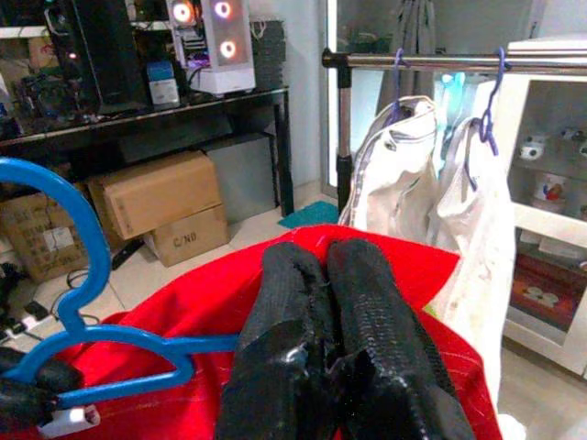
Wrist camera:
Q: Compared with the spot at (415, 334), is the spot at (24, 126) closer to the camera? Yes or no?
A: no
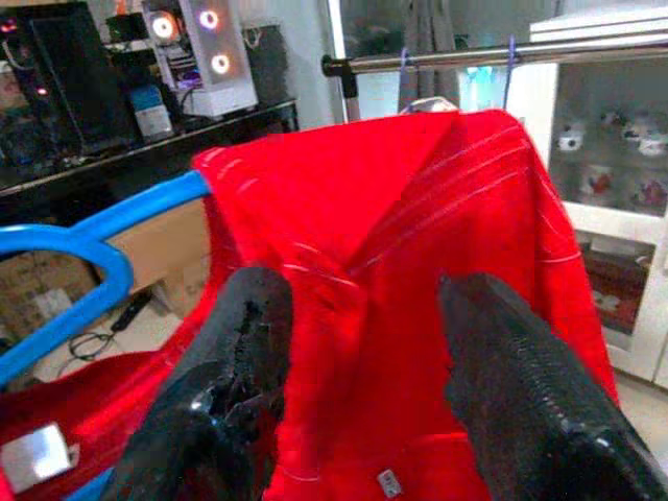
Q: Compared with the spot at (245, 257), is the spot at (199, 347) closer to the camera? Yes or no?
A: yes
